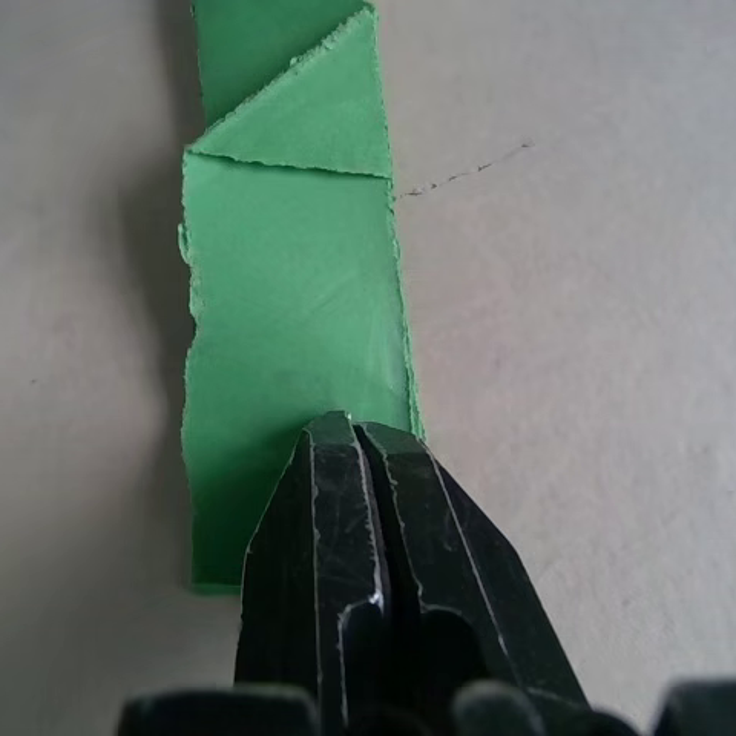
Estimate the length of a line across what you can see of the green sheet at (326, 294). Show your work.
Actual span ≈ 3.8 cm
Endpoints: (192, 296), (401, 294)
Apparent span = √((401 - 192)² + (296 - 294)²) = 209 px
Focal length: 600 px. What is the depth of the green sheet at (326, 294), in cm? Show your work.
Distance = focal length · actual span / apparent span = 600 · 3.8 / 209 = 10.9 cm
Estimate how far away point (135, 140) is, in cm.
11.7
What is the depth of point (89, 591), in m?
0.09
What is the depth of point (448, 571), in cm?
6.2
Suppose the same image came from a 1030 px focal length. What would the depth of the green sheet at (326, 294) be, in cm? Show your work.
Distance = focal length · actual span / apparent span = 1030 · 3.8 / 209 = 18.7 cm
